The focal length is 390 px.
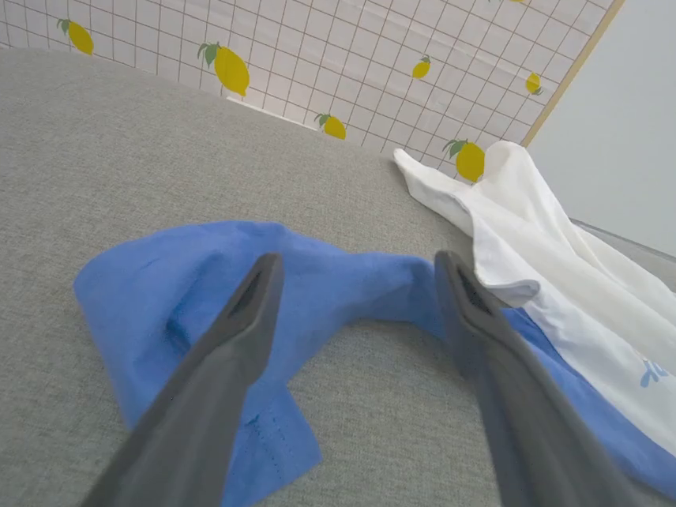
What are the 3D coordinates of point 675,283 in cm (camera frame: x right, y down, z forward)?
(37.4, 3.4, 41.1)

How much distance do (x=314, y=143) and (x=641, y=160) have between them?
111.9 cm

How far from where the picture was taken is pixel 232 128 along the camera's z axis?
1.101 feet

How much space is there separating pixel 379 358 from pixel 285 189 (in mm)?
143

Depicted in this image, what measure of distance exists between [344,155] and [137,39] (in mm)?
728

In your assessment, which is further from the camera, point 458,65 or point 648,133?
point 648,133

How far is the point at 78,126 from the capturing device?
267 millimetres

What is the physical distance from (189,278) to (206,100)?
0.268 m

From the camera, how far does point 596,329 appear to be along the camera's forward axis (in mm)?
226

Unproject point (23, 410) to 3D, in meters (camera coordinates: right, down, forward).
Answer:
(-0.115, 0.057, 0.140)

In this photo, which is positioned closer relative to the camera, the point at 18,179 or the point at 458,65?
the point at 18,179

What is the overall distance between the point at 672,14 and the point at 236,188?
3.657 feet

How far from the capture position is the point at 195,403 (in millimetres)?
66

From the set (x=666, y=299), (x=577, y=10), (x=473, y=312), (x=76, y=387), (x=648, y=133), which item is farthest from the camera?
(x=648, y=133)

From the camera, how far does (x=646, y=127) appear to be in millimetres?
982

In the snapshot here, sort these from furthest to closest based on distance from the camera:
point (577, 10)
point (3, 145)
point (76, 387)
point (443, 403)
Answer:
point (577, 10)
point (3, 145)
point (443, 403)
point (76, 387)

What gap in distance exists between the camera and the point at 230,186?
264mm

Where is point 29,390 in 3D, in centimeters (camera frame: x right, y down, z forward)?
(-11.6, 5.2, 14.5)

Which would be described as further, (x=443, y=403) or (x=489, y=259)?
(x=489, y=259)

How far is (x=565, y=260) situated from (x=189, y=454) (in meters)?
0.297

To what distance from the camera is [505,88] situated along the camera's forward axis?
79.7 cm

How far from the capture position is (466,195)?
1.079 ft

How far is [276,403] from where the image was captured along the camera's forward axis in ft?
0.546
